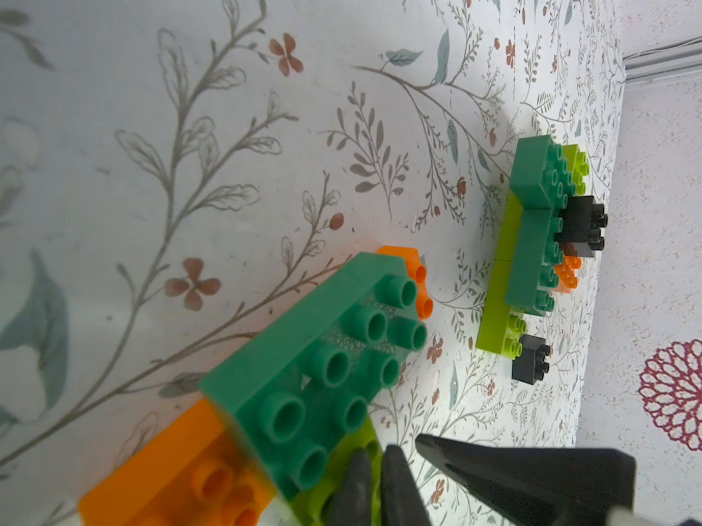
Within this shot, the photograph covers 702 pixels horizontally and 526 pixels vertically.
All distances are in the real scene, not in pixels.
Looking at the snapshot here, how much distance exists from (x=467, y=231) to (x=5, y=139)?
186mm

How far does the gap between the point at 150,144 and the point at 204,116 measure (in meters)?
0.016

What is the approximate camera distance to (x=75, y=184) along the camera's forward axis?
0.265ft

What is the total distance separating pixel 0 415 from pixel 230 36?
0.099 m

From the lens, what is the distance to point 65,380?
0.082 meters

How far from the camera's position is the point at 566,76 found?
0.305 meters

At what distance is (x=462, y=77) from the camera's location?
18.2 cm

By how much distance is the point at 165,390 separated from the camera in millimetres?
96

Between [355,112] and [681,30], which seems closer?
[355,112]

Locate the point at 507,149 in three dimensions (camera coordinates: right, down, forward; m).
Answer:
(0.109, -0.074, 0.228)

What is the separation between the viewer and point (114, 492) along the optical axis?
83mm

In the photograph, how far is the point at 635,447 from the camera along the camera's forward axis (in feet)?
1.830

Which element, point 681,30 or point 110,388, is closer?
point 110,388

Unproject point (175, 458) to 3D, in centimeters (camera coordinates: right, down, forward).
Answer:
(-4.1, 4.4, 8.5)

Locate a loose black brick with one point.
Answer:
[530,359]

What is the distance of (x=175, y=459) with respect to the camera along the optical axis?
0.277 ft

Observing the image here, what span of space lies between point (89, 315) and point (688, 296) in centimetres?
78.1

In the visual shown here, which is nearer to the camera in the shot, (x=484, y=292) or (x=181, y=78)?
(x=181, y=78)
